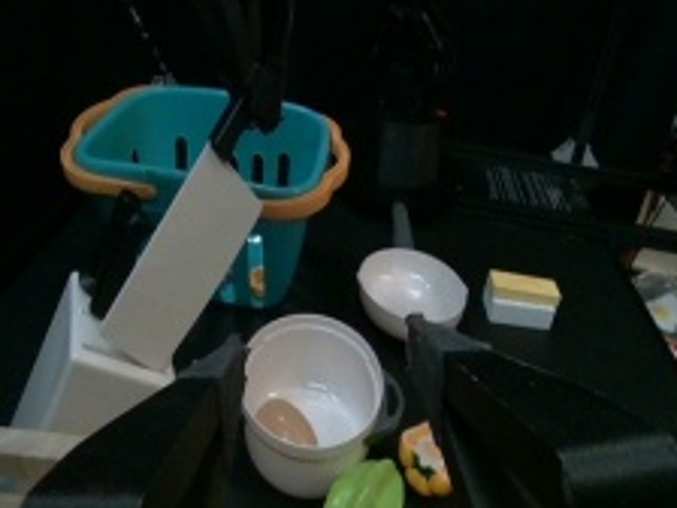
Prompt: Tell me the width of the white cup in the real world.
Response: 12.4 cm

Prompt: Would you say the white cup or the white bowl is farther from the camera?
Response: the white bowl

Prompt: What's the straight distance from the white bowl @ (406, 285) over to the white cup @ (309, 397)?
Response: 19.0 cm

